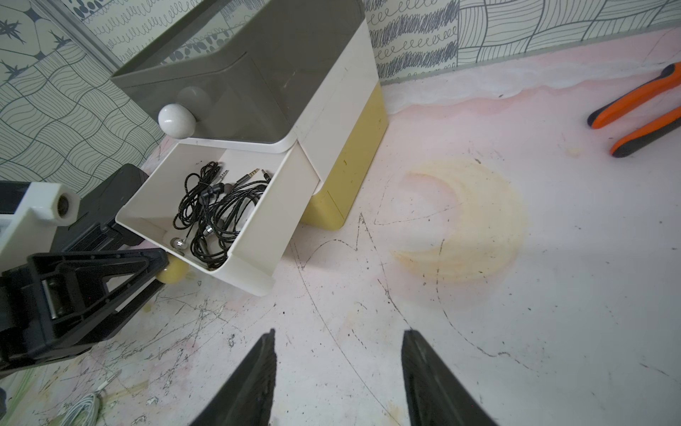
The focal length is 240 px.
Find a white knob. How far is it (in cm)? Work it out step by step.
Location: (176, 119)
Endpoints: (167, 134), (186, 109)
Apparent size = √((186 - 167)² + (134 - 109)²) = 31 px
Actual size ≈ 2.7 cm
Depth = focal length · actual size / apparent size = 240 · 2.7 / 31 = 20.9 cm
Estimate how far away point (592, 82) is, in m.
0.29
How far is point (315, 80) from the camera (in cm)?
21.7
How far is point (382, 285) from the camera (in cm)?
25.5
